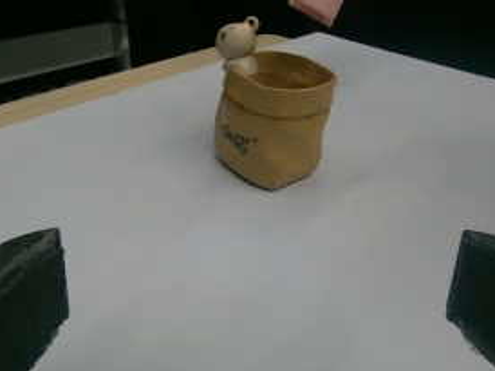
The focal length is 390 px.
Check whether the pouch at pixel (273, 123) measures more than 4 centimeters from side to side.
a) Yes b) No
a) Yes
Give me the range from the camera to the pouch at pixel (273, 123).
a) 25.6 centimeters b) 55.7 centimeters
a) 25.6 centimeters
